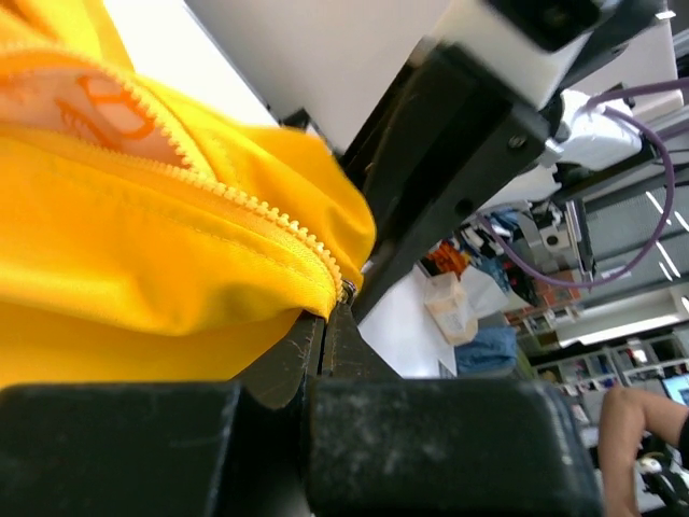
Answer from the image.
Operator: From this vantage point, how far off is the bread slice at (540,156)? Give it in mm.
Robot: There isn't a bread slice in this view.
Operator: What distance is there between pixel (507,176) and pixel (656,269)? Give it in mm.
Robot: Going straight from pixel (507,176) to pixel (656,269) covers 5253 mm.
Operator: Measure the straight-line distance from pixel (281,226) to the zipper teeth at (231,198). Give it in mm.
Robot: Going straight from pixel (281,226) to the zipper teeth at (231,198) covers 18 mm.
